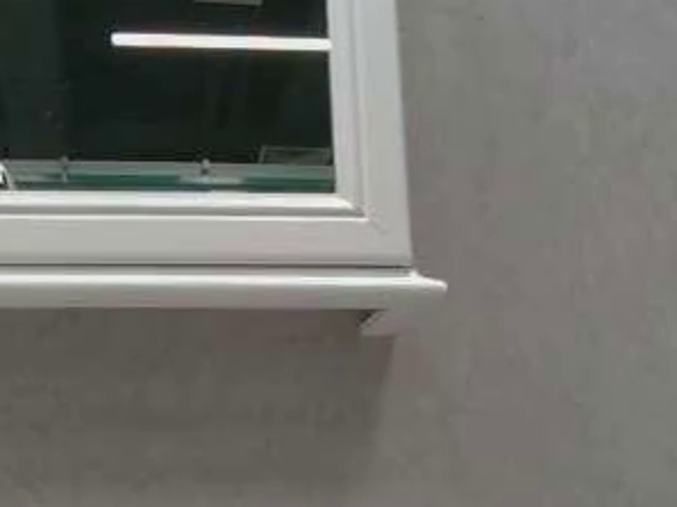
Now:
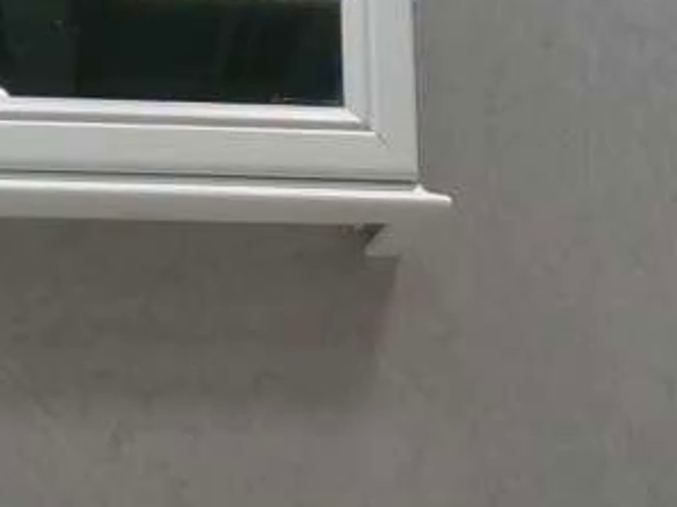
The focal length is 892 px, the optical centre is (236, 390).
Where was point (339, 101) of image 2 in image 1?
[331, 187]
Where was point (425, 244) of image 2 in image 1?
[421, 322]
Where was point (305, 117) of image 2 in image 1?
[300, 204]
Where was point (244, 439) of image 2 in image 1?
out of view
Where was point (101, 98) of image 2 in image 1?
[91, 189]
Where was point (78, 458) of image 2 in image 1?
out of view
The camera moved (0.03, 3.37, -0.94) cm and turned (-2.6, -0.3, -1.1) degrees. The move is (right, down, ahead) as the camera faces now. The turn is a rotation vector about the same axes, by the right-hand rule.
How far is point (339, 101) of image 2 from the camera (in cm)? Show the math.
Same point in image 1: (331, 187)
Lens distortion: small
Without the rotation = (331, 187) rotated by (2.6, 0.3, 1.1) degrees = (341, 146)
Disparity in y = 146 - 101 = 45 px
Pixels from centre = 146 - 390 = -244 px
Depth = (focal length * move down - pixels from centre * move ahead) / disparity = (892 * 3.37 - (-244) * (-0.94)) / 45 = (3006.04 - 229.36) / 45 = 2776.68 / 45 = 61.7 cm
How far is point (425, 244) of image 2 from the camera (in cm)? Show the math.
Same point in image 1: (421, 322)
Lens distortion: small
Without the rotation = (421, 322) rotated by (2.6, 0.3, 1.1) degrees = (428, 285)
Disparity in y = 285 - 244 = 41 px
Pixels from centre = 285 - 390 = -105 px
Depth = (focal length * move down - pixels from centre * move ahead) / disparity = (892 * 3.37 - (-105) * (-0.94)) / 41 = (3006.04 - 98.7) / 41 = 2907.34 / 41 = 70.9 cm
